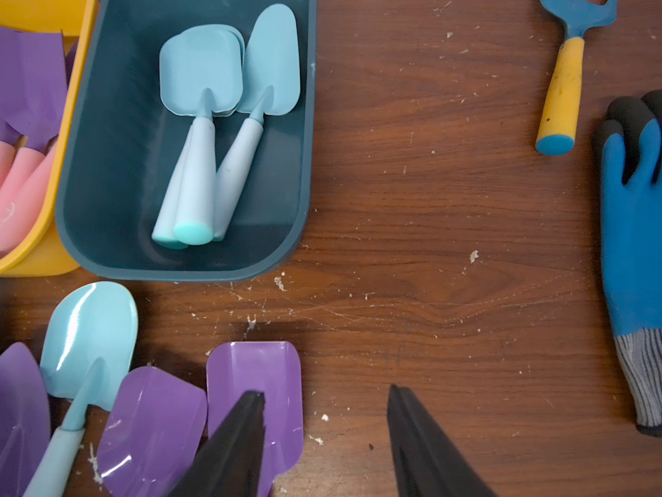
1. To get my fingers lined up with the teal bin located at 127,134, which way and how far do I move sideways?
Left: 16.1 centimetres.
2. How far in front of the end effector tip, along its axis, is the teal bin?
18.5 centimetres.
3. Determine the left-right offset of the yellow handle from the fingertips.
Right: 20.3 centimetres.
4. camera to the purple blade located at 155,424 distance pls
20.2 centimetres.
5. If the gripper moves 10 centimetres in the direction it points, is it still short of the yellow handle, or not? Reply YES or NO.
YES.
